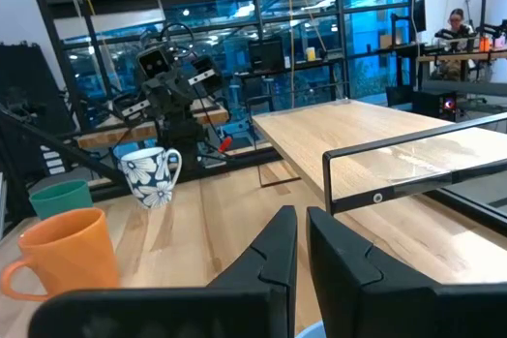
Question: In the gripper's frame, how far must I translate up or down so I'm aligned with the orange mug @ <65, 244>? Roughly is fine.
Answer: 14cm down

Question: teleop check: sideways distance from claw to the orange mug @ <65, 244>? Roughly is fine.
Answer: 24cm left

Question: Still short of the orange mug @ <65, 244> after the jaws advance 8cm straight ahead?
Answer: yes

